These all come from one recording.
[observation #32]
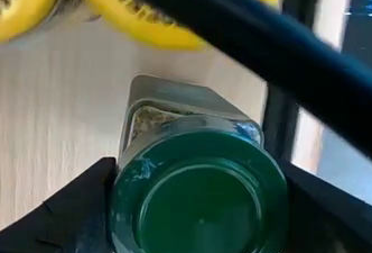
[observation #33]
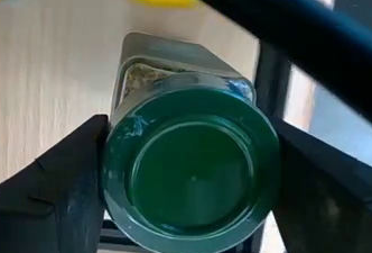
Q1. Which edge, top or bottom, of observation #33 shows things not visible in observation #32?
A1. bottom

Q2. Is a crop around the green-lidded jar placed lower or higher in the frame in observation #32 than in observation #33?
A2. lower

